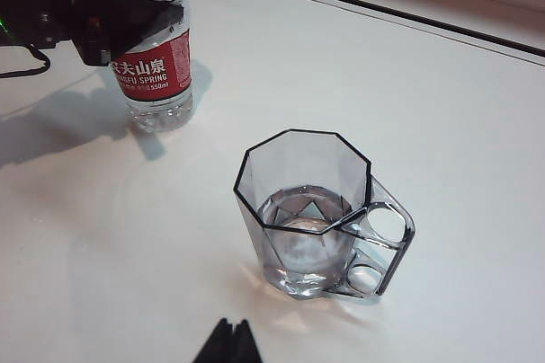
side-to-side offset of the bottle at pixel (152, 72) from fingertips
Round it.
4 in left

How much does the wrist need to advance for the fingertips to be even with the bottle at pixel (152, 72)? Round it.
approximately 11 in

